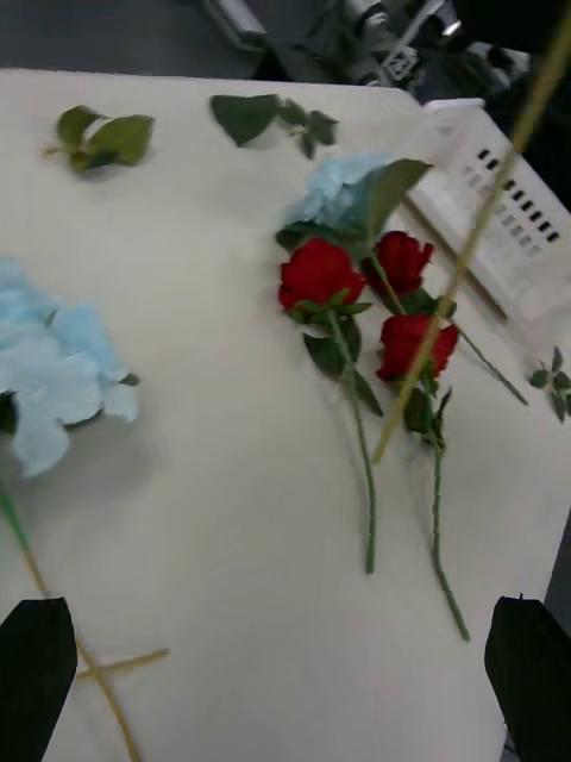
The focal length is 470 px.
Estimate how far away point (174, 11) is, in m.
2.169
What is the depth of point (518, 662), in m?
0.091
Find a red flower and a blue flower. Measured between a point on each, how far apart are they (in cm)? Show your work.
Red flower: pixel (318, 270), depth ≈ 44.2 cm
Blue flower: pixel (333, 194), depth ≈ 52.4 cm
Gap in the image plane ≈ 10.8 cm
Depth gap = 52.4 - 44.2 = 8.2 cm
Distance = √(gap in the image plane² + depth gap²) = √(10.8² + 8.2²) = 13.6 cm
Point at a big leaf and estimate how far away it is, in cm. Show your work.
Location: (240, 120)
Edge pixels: (217, 121), (273, 119)
Size in pixels = √((273 - 217)² + (121 - 119)²) = 56 px
Physical size ≈ 6.8 cm
Distance = focal length · physical size / size in pixels = 470 · 6.8 / 56 = 57.1 cm
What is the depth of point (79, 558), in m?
0.274
